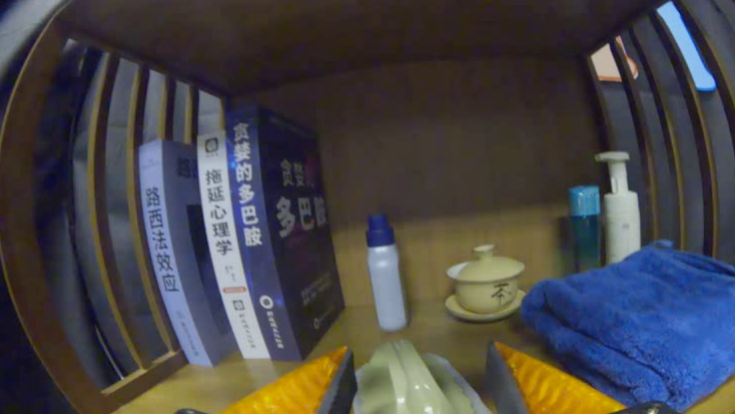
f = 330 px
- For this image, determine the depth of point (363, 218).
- 16.6 inches.
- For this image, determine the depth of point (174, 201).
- 10.8 inches.
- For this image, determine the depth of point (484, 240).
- 15.8 inches.
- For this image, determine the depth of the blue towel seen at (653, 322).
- 4.8 inches.
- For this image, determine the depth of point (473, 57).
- 15.6 inches.
